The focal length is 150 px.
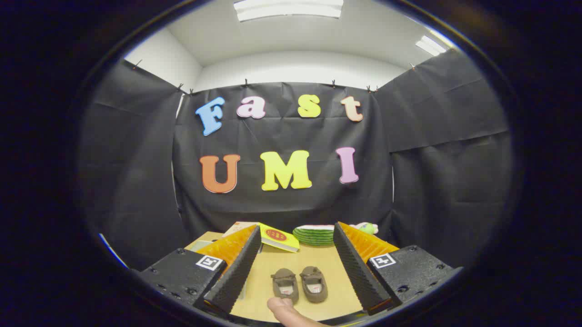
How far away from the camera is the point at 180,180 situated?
37.59 inches

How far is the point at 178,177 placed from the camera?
3.130 feet

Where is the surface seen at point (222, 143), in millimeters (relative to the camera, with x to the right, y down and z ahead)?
(-589, -236, 1071)

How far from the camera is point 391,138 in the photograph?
112.5cm

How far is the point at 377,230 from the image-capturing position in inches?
27.95

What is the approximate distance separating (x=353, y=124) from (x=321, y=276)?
1.28 meters

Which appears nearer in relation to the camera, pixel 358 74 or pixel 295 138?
pixel 295 138

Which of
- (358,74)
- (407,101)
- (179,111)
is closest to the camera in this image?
(407,101)

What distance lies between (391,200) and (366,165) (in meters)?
0.44

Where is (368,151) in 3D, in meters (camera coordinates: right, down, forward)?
(0.627, -0.184, 1.177)

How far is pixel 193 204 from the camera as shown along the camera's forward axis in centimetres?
96.5

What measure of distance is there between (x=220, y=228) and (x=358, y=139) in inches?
55.00

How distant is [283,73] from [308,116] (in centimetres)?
74.8

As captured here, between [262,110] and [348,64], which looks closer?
[262,110]

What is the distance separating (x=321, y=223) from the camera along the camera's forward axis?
1.07m

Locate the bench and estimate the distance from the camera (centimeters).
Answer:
(272, 266), 56.3 centimeters

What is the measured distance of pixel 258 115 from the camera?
114.1 cm

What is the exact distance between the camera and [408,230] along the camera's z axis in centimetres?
87.6
